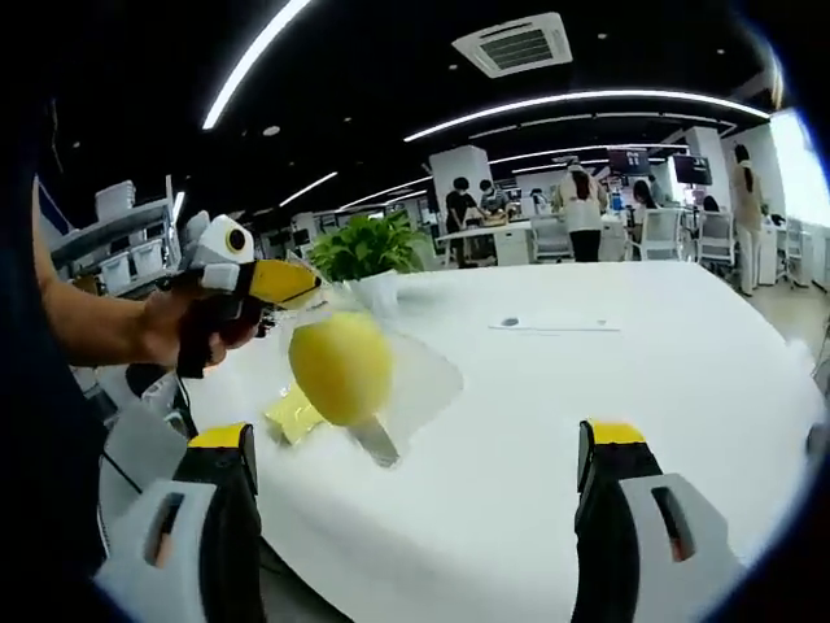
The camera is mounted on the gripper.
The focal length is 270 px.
1. Hey, how wide's the green plant (millimetres)?
184
2. Which one is less deep in the scene, the green plant or the flat yellow block?
flat yellow block
